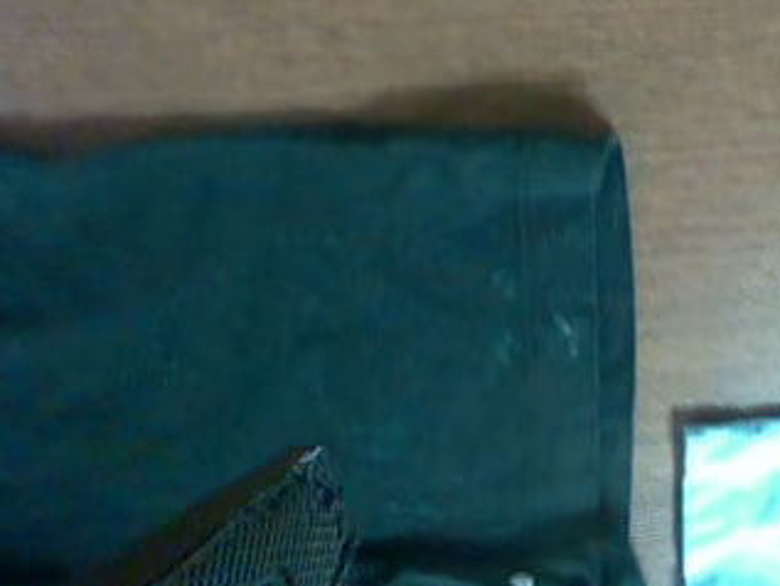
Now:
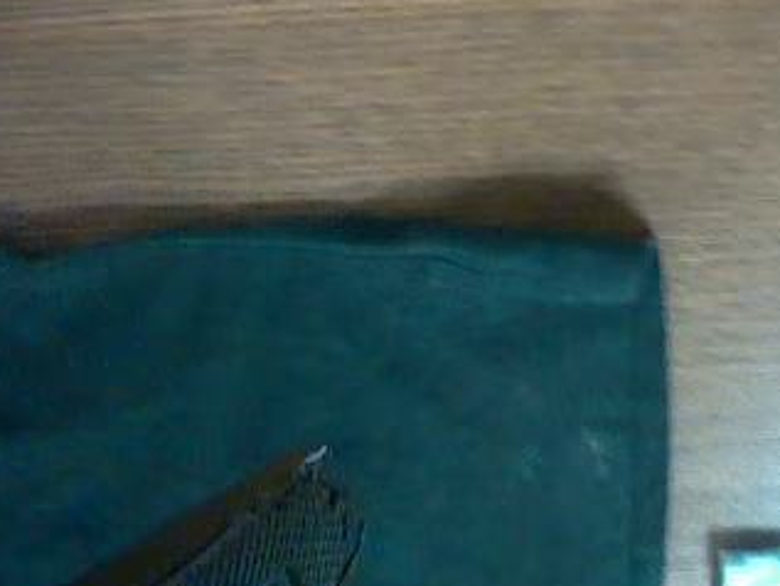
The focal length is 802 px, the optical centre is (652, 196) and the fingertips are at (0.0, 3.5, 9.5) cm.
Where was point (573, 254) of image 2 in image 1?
[543, 156]
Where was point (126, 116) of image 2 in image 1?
[127, 30]
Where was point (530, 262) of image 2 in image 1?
[503, 164]
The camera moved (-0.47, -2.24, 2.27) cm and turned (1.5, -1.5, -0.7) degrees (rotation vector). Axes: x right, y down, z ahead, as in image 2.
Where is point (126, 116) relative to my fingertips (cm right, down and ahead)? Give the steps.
In image 1: (127, 30)
Lens distortion: small
Corrected for the turn = (127, 30) rotated by (-1.5, 1.5, 0.7) degrees = (161, 48)
Disparity in y = 48 - 116 = -68 px
Pixels from centre = 48 - 196 = -148 px
Depth = (focal length * move down - pixels from centre * move ahead) / disparity = (802 * (-2.24) - (-148) * 2.27) / (-68) = (-1796.48 - (-335.96)) / (-68) = -1460.52 / (-68) = 21.5 cm
Right of the camera: about -14.3 cm
Down from the camera: about -2.2 cm
From the fingertips = (right, down, depth) - fingertips = (-14.3, -2.2, 21.5) - (0.0, 3.5, 9.5) = (-14.3, -5.7, 12.0) cm
If I closed now, would that point be between the fingertips? no
